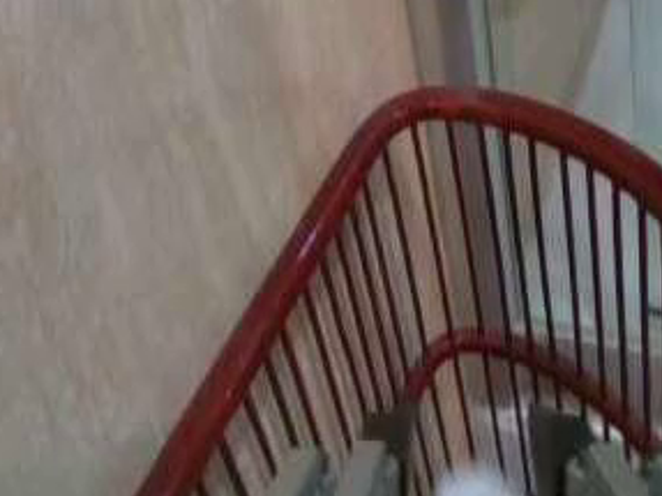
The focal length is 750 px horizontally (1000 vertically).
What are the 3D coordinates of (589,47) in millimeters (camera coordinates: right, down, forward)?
(158, -92, 442)

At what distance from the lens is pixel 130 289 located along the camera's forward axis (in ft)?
1.030

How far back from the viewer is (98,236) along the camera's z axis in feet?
0.975

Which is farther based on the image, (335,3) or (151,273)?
(335,3)

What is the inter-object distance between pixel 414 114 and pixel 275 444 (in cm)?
15.3

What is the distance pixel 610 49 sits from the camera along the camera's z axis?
43.8 cm

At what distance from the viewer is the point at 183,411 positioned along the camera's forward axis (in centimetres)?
34.7

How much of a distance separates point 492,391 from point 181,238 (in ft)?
0.832

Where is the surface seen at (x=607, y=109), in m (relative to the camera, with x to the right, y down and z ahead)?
(0.174, -0.065, 0.454)

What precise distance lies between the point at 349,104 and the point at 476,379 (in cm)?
18.3

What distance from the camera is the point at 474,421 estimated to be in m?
0.535

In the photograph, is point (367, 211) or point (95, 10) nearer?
point (95, 10)

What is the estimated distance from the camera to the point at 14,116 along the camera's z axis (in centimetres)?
26.2

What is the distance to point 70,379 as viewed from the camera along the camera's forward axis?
0.972 feet

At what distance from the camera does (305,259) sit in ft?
1.247

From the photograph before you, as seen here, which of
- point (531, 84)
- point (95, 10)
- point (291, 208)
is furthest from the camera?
point (531, 84)

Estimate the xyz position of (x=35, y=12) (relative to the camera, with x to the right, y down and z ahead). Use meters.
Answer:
(-0.097, -0.059, 0.263)

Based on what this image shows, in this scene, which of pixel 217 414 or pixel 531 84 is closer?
pixel 217 414

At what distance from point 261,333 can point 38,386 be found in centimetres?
10.1

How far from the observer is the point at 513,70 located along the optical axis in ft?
1.525

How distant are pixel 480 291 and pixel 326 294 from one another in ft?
0.422

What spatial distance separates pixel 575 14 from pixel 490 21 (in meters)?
0.052

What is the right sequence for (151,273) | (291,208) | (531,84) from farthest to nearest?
1. (531,84)
2. (291,208)
3. (151,273)
